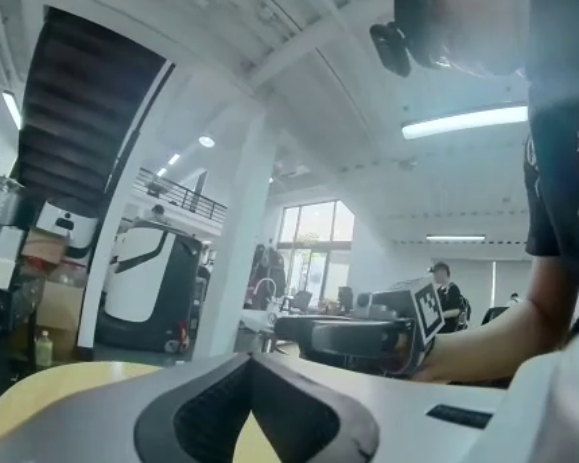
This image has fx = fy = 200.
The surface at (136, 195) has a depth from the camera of 512.9 centimetres.
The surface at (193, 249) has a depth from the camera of 160.1 centimetres.
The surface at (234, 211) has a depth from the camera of 156.3 centimetres.
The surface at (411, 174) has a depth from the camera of 271.2 centimetres.
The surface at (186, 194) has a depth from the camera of 667.5 centimetres.
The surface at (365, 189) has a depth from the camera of 333.5 centimetres.
